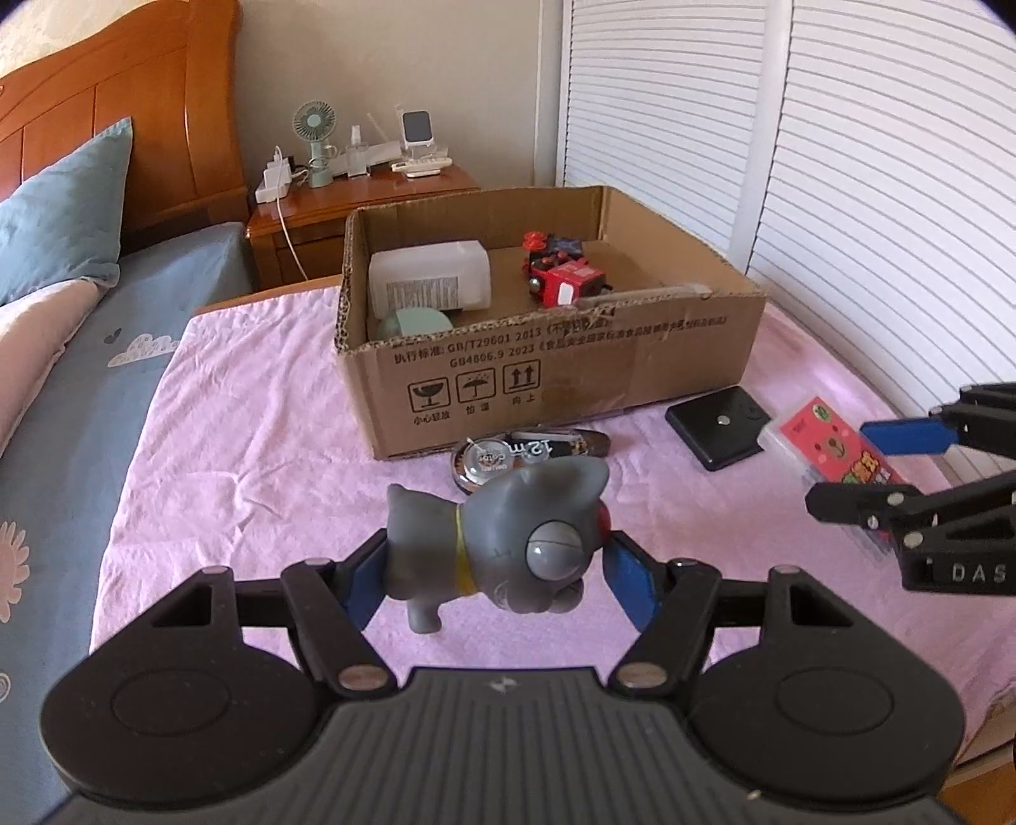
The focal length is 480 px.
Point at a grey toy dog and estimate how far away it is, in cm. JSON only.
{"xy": [520, 545], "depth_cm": 12.1}
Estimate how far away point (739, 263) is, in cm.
64.0
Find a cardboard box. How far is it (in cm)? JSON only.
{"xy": [675, 327], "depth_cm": 24.7}
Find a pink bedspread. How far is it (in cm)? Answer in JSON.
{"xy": [252, 474], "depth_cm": 24.7}
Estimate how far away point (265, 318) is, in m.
0.375
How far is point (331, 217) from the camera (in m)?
0.788
